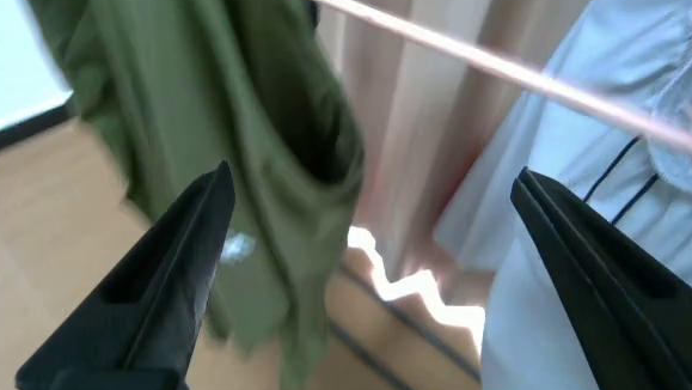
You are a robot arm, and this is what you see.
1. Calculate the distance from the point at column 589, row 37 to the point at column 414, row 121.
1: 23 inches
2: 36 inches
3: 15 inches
3
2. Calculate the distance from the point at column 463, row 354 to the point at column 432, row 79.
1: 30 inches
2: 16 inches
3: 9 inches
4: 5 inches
1
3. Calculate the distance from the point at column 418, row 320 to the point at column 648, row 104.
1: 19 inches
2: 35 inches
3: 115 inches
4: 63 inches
2
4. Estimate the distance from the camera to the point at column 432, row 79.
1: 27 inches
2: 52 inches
1
